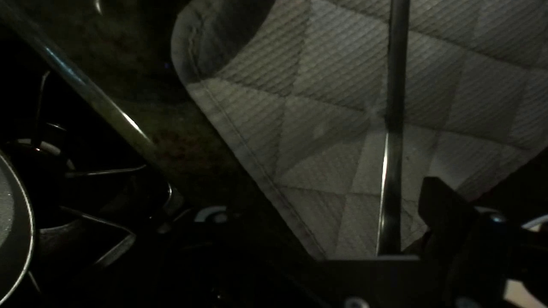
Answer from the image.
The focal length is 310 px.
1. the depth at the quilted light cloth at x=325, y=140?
That's 0.183 m.
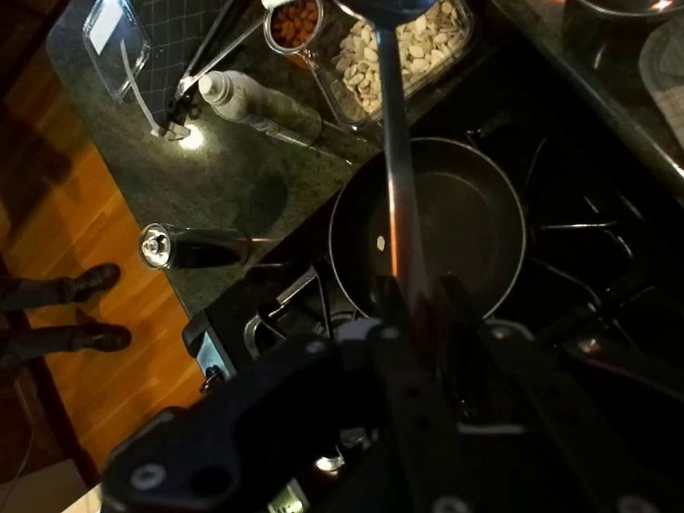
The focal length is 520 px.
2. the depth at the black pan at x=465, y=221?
That's 0.546 m.
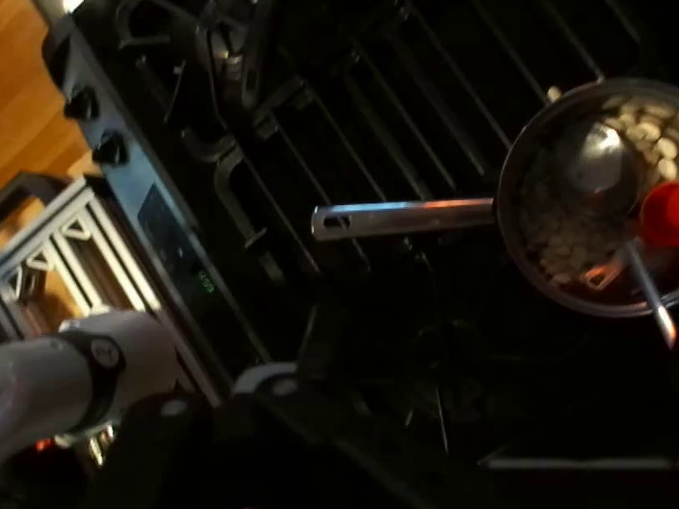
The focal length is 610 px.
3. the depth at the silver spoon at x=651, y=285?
That's 0.461 m.
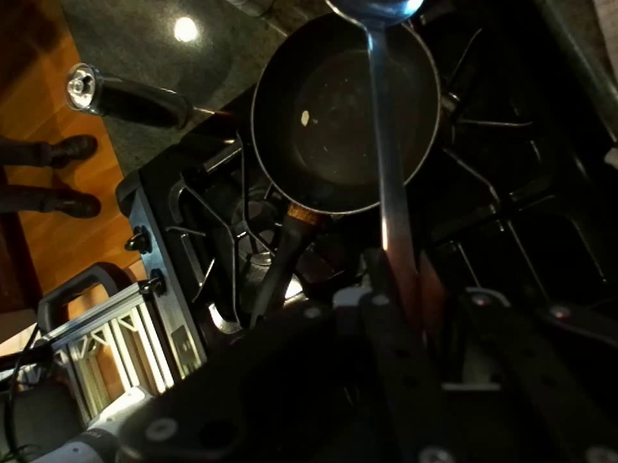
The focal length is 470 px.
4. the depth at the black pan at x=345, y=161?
That's 0.502 m.
